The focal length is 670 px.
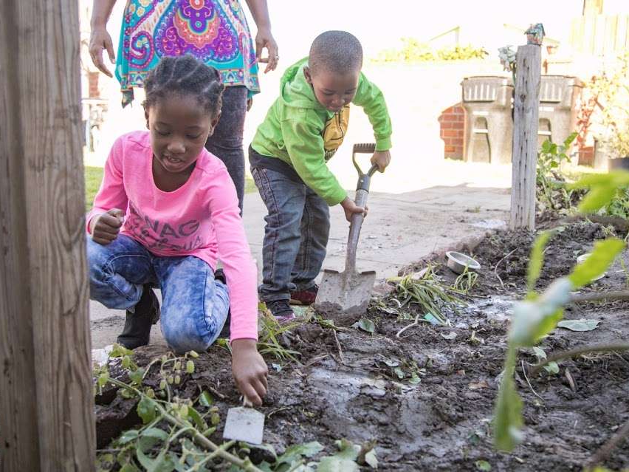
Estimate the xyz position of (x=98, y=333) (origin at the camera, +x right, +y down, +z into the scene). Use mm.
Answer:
(-778, 351, 2422)

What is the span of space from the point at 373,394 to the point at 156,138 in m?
0.98

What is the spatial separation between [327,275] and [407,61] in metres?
9.17

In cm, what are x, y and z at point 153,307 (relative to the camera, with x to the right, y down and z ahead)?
(-57, 25, 238)

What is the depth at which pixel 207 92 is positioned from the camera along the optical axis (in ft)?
6.59

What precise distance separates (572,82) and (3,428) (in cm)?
934

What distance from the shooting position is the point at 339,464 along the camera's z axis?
4.69 ft

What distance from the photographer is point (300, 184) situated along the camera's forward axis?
2.94 meters

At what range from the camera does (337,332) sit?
7.97 feet

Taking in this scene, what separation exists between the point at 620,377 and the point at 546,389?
0.25 m

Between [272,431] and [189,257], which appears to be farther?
[189,257]

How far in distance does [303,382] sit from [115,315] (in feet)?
3.51

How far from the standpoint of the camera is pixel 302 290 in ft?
10.1

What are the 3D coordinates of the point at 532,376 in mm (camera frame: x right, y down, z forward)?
(668, 429, 2031)

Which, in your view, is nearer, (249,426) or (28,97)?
(28,97)

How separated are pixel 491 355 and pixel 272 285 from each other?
0.98 metres

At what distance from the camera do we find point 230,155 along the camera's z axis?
271 cm

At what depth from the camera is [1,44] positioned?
1.10m

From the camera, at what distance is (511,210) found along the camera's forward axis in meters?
4.34

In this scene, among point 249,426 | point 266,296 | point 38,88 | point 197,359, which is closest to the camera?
point 38,88

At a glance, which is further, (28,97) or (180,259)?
(180,259)

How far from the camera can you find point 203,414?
1.68m

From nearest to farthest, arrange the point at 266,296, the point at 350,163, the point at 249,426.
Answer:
the point at 249,426, the point at 266,296, the point at 350,163
